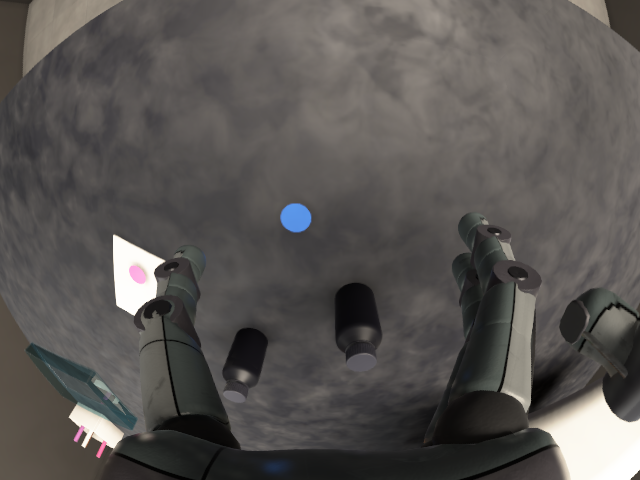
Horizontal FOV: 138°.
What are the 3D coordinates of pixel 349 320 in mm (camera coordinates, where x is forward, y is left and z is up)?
(206, -24, -65)

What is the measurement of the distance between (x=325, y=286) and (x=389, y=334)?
4.00 inches

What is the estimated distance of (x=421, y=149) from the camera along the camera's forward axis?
198 millimetres

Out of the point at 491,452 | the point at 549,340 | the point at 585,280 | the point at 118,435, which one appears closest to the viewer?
the point at 491,452

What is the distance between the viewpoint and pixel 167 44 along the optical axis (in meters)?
0.160

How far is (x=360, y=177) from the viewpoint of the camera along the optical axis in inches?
8.31

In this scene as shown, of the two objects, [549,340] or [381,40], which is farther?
[549,340]

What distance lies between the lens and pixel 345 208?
0.732ft

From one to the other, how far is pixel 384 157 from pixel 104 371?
65.6 centimetres

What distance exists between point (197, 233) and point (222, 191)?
0.172 feet

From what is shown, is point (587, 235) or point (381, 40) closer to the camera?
point (381, 40)

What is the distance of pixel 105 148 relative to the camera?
0.657 ft

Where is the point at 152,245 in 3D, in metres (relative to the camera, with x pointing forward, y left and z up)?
(0.246, 0.180, -0.006)

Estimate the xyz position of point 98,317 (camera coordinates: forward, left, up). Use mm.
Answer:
(310, 357, -125)

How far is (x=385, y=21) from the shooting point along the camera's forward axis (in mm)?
154

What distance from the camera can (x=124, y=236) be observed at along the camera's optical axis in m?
0.243

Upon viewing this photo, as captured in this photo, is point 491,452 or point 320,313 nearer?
point 491,452

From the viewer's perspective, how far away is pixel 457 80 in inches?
6.70

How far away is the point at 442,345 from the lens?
0.295 m

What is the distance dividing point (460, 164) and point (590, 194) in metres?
0.207

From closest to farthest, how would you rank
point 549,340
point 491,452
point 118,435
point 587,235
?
point 491,452, point 587,235, point 549,340, point 118,435

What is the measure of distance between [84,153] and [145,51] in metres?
0.134
